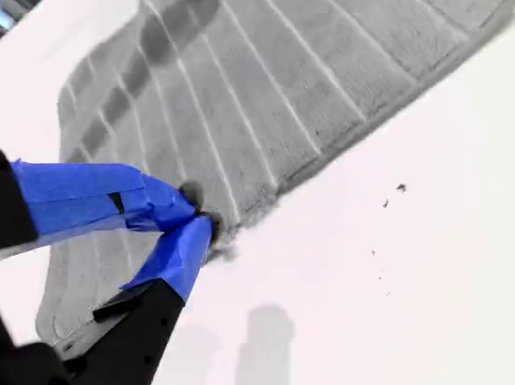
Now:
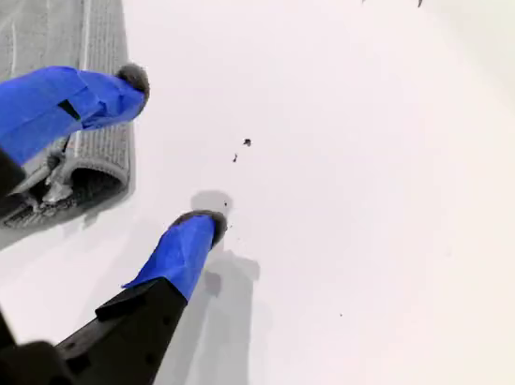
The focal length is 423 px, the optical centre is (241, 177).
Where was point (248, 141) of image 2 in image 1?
[402, 187]
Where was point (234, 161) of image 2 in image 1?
[384, 206]
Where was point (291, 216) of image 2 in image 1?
[455, 274]
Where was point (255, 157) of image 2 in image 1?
[410, 204]
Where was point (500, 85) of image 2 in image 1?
out of view
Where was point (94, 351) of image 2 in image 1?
on the gripper
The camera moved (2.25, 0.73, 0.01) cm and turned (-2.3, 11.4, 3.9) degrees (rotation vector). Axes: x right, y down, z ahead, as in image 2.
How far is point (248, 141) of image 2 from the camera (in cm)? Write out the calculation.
Match in image 1: (402, 187)
Lens distortion: small
Corrected for the turn = (402, 187) rotated by (2.3, -11.4, -3.9) degrees = (311, 162)
Shift in x = 311 - 248 = 63 px
Pixels from centre = 311 - 241 = 70 px
Depth = (focal length · move right - pixels from centre · move ahead) / shift = (423 · 2.25 - 70 · 0.01) / 63 = (951.75 - 0.7) / 63 = 951.05 / 63 = 15.1 cm
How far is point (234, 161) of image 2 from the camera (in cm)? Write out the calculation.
Match in image 1: (384, 206)
Lens distortion: small
Corrected for the turn = (384, 206) rotated by (2.3, -11.4, -3.9) degrees = (296, 181)
Shift in x = 296 - 234 = 62 px
Pixels from centre = 296 - 241 = 55 px
Depth = (focal length · move right - pixels from centre · move ahead) / shift = (423 · 2.25 - 55 · 0.01) / 62 = (951.75 - 0.55) / 62 = 951.2 / 62 = 15.3 cm
